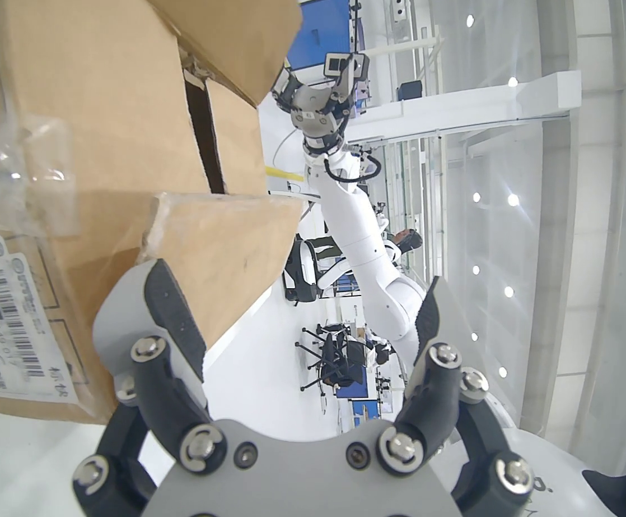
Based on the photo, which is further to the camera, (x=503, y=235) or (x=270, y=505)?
(x=503, y=235)

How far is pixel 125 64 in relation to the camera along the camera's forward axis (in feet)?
0.458

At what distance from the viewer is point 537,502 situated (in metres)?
0.261

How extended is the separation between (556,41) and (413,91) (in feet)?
9.896

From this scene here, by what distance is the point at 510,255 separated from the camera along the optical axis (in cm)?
621.8

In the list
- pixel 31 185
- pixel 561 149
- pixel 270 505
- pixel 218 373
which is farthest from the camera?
pixel 561 149

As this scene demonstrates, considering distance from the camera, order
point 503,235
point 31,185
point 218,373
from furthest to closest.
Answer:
point 503,235, point 218,373, point 31,185

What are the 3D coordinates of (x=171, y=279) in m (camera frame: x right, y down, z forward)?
(-0.054, 0.008, 0.099)

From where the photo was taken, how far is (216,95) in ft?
0.853

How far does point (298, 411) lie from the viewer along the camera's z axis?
9.915 ft

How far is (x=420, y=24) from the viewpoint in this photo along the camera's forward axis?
17.445 ft

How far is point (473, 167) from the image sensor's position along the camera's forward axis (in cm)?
680.4

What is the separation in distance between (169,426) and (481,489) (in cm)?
7.9

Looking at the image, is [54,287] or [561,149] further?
[561,149]

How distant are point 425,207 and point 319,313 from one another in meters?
4.239

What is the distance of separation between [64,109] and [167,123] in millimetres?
71

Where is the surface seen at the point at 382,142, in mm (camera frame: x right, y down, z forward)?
(1503, -2508, 5859)

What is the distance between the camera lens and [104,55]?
0.127 m

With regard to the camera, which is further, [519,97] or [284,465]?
[519,97]

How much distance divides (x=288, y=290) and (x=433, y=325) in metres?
3.001

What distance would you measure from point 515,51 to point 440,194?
3.195 m

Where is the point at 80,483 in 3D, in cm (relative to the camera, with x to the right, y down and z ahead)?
(-5.9, 5.7, 5.8)

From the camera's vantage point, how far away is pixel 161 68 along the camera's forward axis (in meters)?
0.169
